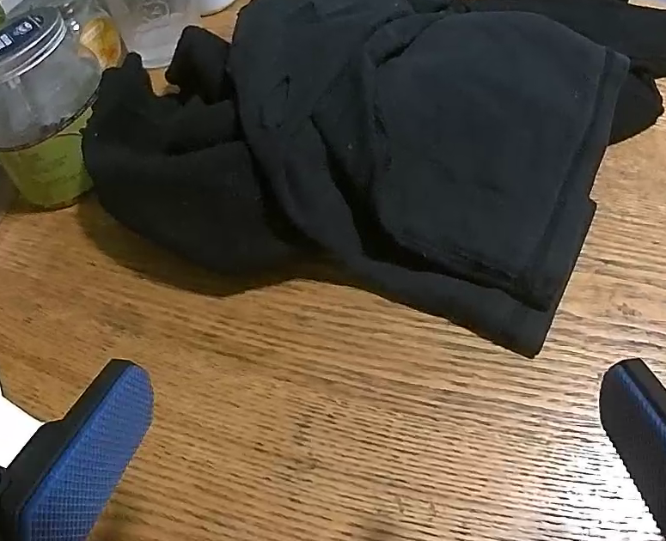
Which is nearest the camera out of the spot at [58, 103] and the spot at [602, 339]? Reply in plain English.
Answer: The closer one is the spot at [602, 339].
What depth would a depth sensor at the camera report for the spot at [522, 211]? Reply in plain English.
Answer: Maybe 26.6 centimeters.
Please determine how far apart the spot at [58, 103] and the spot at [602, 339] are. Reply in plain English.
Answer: Around 35.0 centimeters.
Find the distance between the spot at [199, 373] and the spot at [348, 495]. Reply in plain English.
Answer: About 9.7 centimeters, straight-line.
